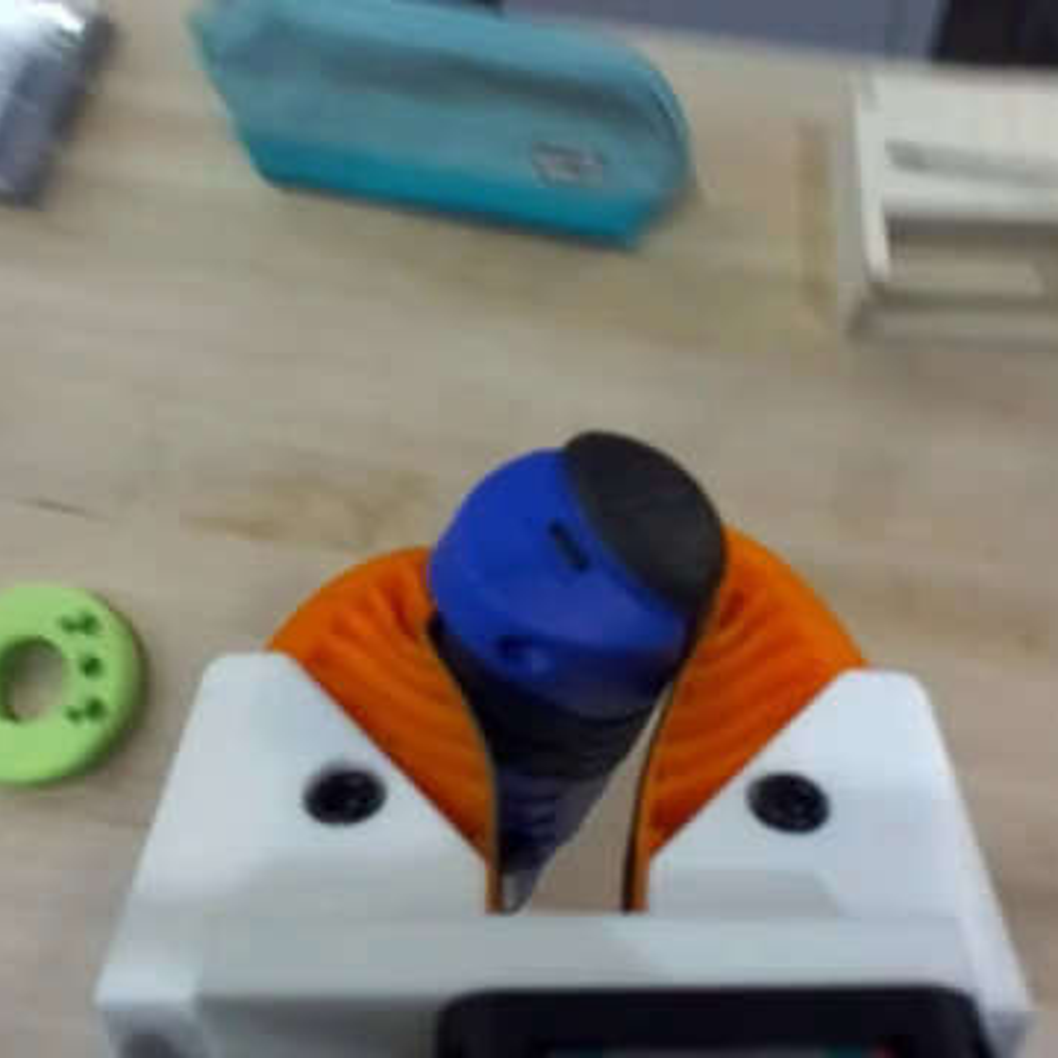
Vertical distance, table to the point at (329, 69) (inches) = 2.9
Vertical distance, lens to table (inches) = 19.2
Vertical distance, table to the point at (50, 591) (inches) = 0.7
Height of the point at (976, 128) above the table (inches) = 2.2
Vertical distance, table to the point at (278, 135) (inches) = 1.6
